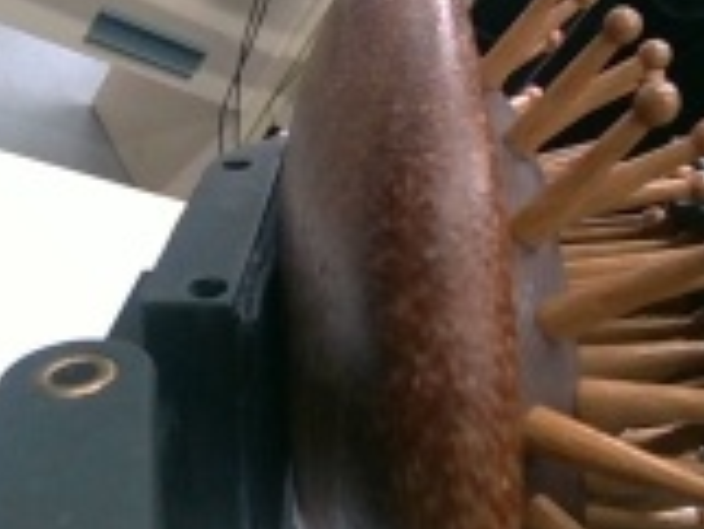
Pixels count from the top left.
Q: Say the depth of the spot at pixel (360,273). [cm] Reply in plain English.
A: The distance between the lens and the spot at pixel (360,273) is 7.6 centimeters.
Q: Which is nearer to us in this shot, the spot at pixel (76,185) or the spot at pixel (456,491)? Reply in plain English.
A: Between the spot at pixel (76,185) and the spot at pixel (456,491), the lens is nearest to the spot at pixel (456,491).
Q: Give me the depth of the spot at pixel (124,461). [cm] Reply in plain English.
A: The photo places the spot at pixel (124,461) at a depth of 6.7 centimeters.
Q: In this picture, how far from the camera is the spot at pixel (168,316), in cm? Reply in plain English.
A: The camera sees the spot at pixel (168,316) at a depth of 8.3 centimeters.
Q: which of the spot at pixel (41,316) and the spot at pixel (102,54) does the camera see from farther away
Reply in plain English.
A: Looking at the spot at pixel (41,316) and the spot at pixel (102,54), the one further back is the spot at pixel (102,54).
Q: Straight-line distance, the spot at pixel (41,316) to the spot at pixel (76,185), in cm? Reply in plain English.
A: The distance separating the spot at pixel (41,316) and the spot at pixel (76,185) is roughly 16.8 centimeters.
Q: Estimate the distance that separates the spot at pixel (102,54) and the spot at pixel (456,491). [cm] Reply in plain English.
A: Straight-line distance, the spot at pixel (102,54) to the spot at pixel (456,491): 162.0 centimeters.
